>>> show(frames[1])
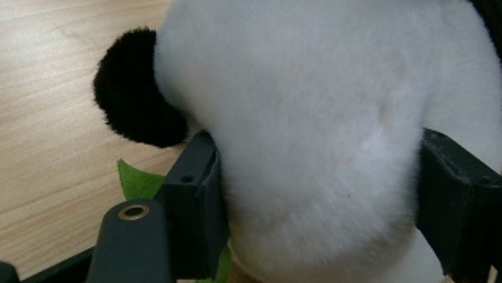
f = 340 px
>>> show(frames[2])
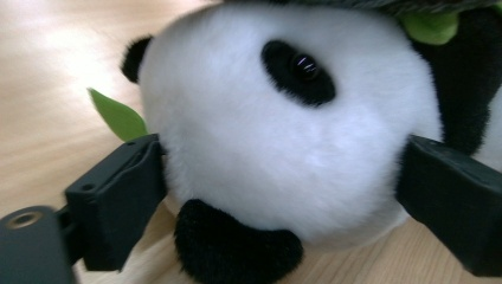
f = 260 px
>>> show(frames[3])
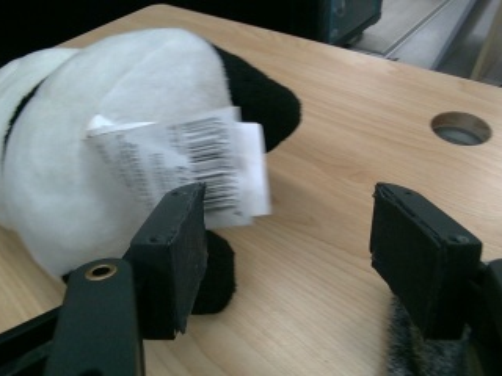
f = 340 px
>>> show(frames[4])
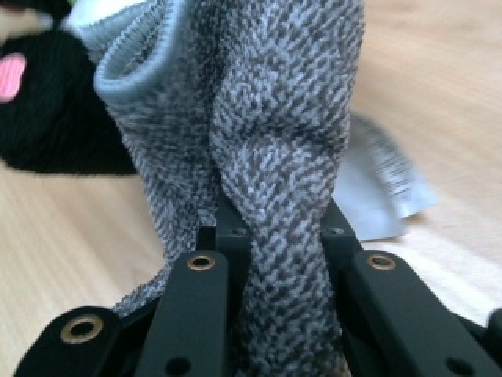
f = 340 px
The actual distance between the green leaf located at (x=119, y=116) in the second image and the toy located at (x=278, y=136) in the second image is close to 78 millimetres.
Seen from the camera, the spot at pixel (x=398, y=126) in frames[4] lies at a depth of 180 millimetres.
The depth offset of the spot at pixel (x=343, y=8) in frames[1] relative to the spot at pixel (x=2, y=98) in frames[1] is -103 millimetres.
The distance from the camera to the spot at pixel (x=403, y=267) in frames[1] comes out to 88 millimetres.
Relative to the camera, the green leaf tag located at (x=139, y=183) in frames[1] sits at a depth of 148 millimetres.
